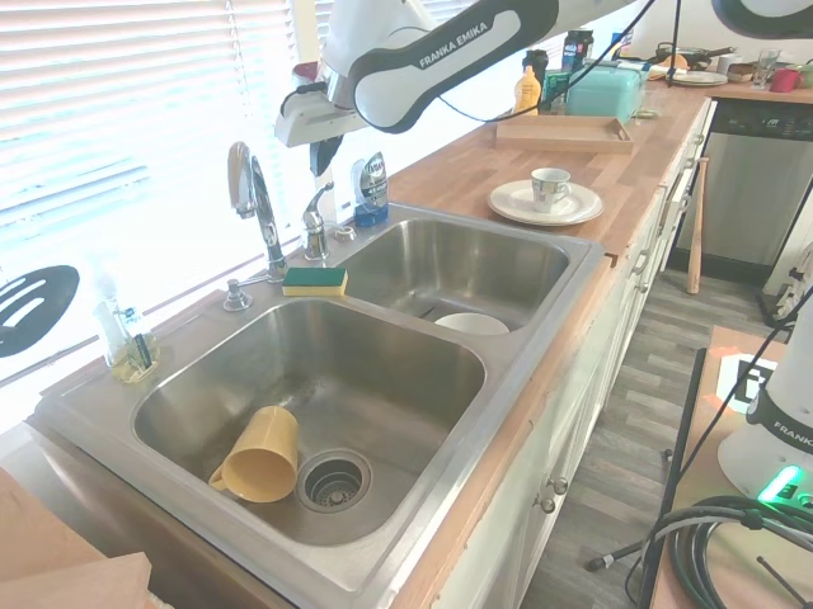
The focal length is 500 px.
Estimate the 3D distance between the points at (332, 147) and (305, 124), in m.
0.104
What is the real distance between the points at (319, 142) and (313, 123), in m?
0.065
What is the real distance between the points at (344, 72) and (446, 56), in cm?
19.0
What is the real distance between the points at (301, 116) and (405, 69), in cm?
20.3
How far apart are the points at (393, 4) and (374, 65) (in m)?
0.101
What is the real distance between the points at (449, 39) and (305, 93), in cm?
24.5
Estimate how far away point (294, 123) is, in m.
0.705
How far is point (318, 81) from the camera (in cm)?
70.9
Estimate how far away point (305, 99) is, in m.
0.699
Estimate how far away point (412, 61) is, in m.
0.553
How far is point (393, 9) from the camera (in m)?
0.613
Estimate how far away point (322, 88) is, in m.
0.702
